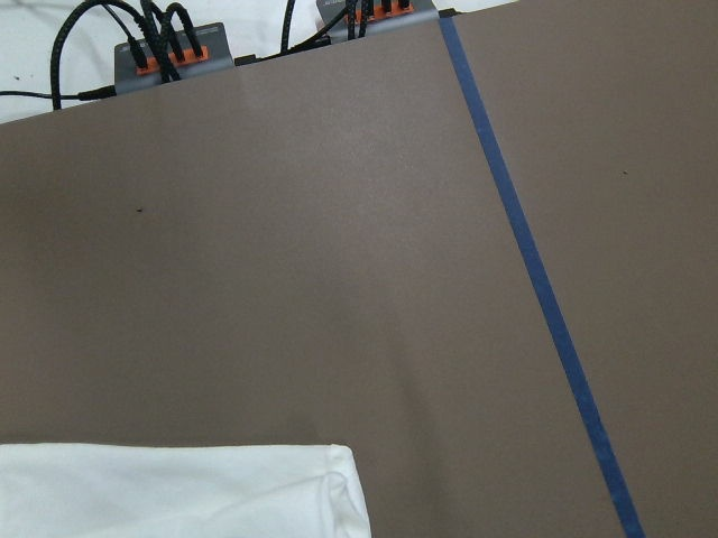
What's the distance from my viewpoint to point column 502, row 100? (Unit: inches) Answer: Roughly 13.1 inches.
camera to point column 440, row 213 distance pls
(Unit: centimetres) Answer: Roughly 31.1 centimetres.
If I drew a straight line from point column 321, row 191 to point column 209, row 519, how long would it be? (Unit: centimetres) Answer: Roughly 19.0 centimetres.
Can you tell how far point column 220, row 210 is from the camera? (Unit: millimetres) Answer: Roughly 310 millimetres.
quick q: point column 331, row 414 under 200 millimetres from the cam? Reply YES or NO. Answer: NO.
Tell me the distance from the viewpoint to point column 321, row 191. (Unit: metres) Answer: Roughly 0.314 metres.
